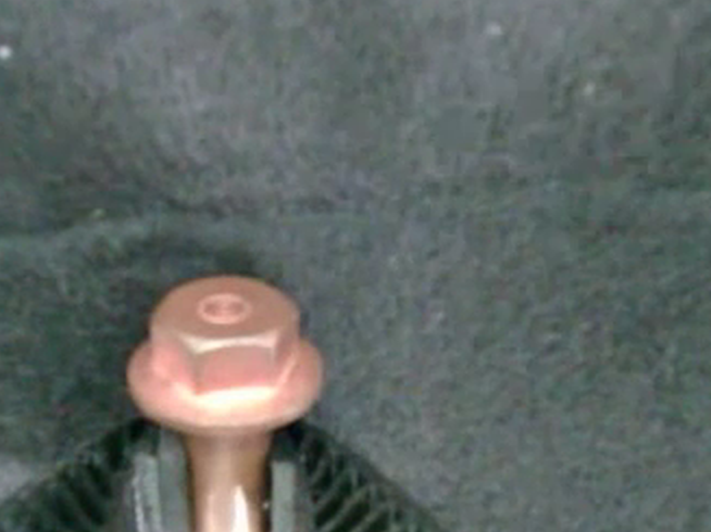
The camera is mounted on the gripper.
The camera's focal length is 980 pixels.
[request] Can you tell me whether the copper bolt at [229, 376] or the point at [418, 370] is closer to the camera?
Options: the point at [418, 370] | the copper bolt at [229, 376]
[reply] the copper bolt at [229, 376]
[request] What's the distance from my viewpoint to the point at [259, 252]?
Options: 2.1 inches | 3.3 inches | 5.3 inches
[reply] 5.3 inches
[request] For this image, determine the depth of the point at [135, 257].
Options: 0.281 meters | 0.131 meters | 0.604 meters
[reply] 0.131 meters
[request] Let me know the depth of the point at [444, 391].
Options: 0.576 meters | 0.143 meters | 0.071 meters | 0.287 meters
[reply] 0.143 meters
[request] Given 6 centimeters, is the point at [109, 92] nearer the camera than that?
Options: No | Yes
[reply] No
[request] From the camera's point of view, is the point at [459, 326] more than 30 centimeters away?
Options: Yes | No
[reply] No
